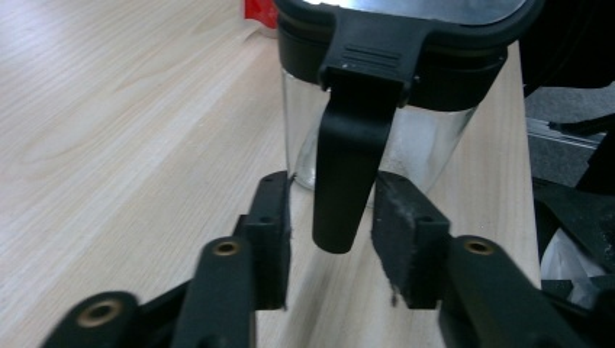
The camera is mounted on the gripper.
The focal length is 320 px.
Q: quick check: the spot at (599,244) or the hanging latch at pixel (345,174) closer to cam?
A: hanging latch at pixel (345,174)
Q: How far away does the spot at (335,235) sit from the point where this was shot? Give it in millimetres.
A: 96
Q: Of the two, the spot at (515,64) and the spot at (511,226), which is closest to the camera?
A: spot at (511,226)
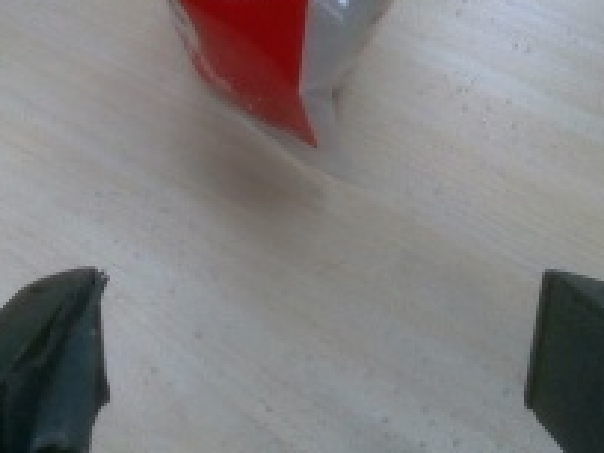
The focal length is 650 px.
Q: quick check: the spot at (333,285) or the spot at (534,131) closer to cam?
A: spot at (333,285)
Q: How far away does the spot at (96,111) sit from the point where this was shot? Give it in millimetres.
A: 176
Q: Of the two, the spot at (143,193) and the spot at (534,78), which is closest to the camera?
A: spot at (143,193)
